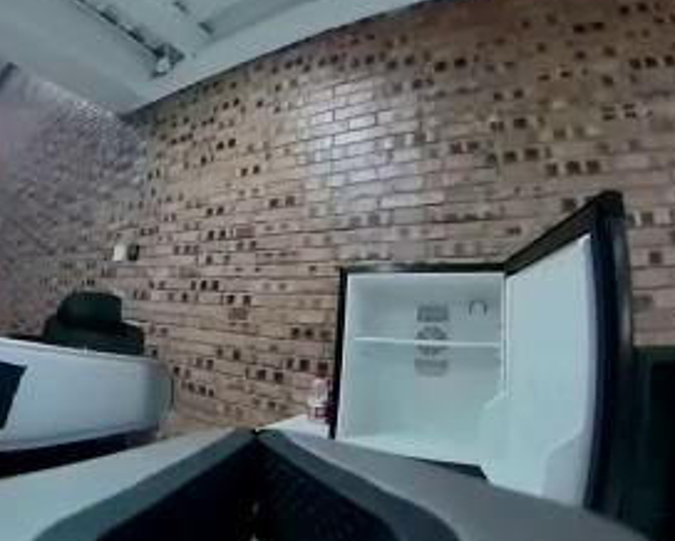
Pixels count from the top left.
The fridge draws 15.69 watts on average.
### What distance is the fridge near (442,358) from the camera at, in feet? Round it.
3

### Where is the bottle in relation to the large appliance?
The bottle is next to the fridge, on its left side.

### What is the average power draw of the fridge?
The fridge draws 15.69 watts on average.

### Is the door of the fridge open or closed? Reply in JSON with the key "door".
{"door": "open"}

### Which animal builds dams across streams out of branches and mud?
The beaver

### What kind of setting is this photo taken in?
It is an indoor room with a patterned brick wall.

